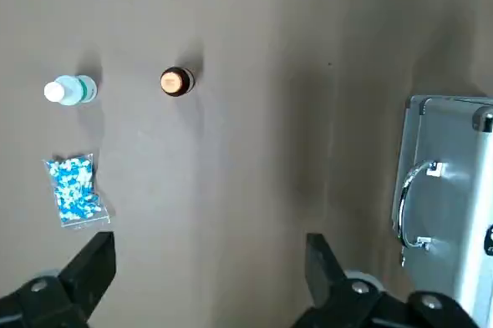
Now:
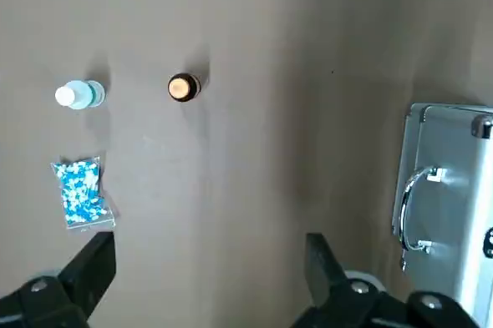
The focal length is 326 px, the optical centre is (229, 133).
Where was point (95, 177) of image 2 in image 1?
[89, 174]
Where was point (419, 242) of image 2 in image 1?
[419, 238]
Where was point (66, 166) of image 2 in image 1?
[59, 163]
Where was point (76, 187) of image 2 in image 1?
[69, 184]
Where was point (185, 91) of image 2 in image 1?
[177, 85]
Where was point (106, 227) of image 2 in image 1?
[102, 224]
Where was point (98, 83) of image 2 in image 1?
[89, 78]
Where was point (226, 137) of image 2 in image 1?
[221, 132]
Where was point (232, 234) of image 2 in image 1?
[229, 230]
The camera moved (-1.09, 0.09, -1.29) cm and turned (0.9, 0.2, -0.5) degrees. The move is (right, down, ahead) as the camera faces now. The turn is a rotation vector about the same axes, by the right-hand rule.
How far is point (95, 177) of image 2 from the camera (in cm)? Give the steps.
In image 1: (89, 174)
Lens distortion: small
Without the rotation = (89, 174) rotated by (-0.9, -0.2, 0.5) degrees = (87, 178)
Parallax in x = 87 − 95 = -8 px, too small to triangulate
Estimated depth ≈ 58.8 cm
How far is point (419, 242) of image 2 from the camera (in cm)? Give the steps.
In image 1: (419, 238)
Lens distortion: small
Without the rotation = (419, 238) rotated by (-0.9, -0.2, 0.5) degrees = (418, 245)
Parallax in y = 245 − 242 = 3 px, too small to triangulate
Estimated depth ≈ 40.9 cm
